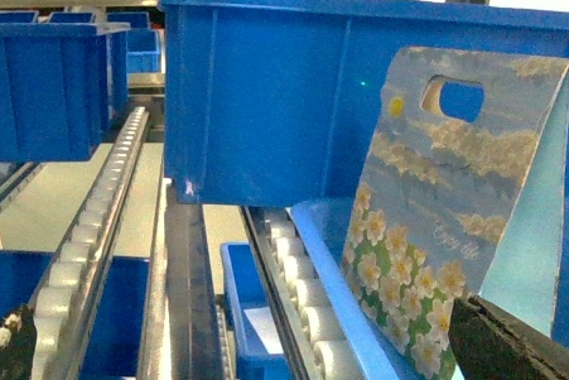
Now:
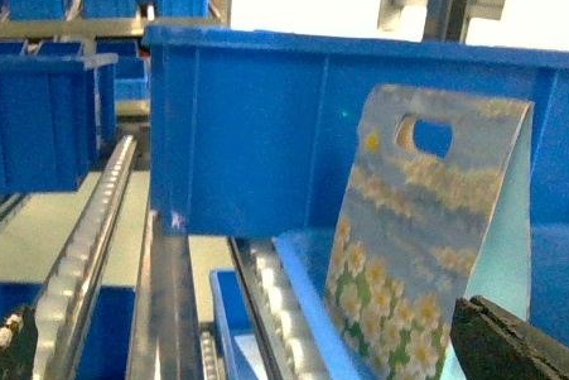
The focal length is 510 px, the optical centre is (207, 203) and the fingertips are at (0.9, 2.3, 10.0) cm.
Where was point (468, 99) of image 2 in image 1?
[503, 58]
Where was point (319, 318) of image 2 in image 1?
[337, 287]
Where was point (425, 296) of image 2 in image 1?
[449, 264]
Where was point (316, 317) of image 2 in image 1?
[333, 286]
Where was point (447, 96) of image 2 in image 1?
[479, 56]
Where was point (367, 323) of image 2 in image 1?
[386, 292]
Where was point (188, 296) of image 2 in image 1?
[203, 262]
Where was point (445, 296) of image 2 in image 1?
[471, 263]
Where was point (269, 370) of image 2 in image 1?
[284, 339]
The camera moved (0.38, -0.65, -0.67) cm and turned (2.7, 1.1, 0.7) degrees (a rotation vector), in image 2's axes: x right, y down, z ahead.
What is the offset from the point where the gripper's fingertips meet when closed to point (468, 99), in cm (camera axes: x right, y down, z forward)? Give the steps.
In image 1: (503, 58)
Lens distortion: small
Without the rotation = (503, 58) rotated by (-2.7, -1.1, -0.7) degrees = (485, 82)
Parallax in x = 485 − 468 = 17 px
Pixels from centre = 485 − 207 = 278 px
Depth = (focal length × move right − pixels from centre × move ahead) / parallax = (510 × 0.38 − 278 × (-0.67)) / 17 = (193.8 − (-186.26)) / 17 = 380.06 / 17 = 22.4 cm
Right of the camera = (x − centre x) × depth / focal length = (468 − 207) × 22.4 / 510 = 11.5 cm
Down from the camera = (y − centre y) × depth / focal length = (99 − 203) × 22.4 / 510 = -4.6 cm
Offset = (right, down, depth) − fingertips = (11.5, -4.6, 22.4) − (0.9, 2.3, 10.0) = (10.6, -6.9, 12.4) cm
Is that point where the fingertips would close? no
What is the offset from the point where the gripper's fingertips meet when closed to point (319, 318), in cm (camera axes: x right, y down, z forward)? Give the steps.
In image 1: (337, 287)
Lens distortion: small, but there's too little parallax to triangulate reliably
Depth ≈ 28.3 cm
Right of the camera = (x − centre x) × depth / focal length = (319 − 207) × 28.3 / 510 = 6.2 cm
Down from the camera = (y − centre y) × depth / focal length = (318 − 203) × 28.3 / 510 = 6.4 cm
Offset = (right, down, depth) − fingertips = (6.2, 6.4, 28.3) − (0.9, 2.3, 10.0) = (5.3, 4.1, 18.3) cm
Is that point where the fingertips would close? no
